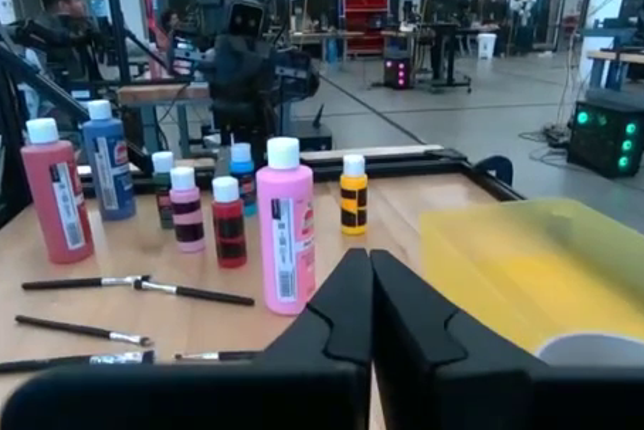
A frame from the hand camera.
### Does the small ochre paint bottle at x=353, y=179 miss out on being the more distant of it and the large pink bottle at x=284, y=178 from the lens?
No.

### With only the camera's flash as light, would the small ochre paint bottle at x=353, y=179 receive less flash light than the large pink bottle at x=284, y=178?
Yes.

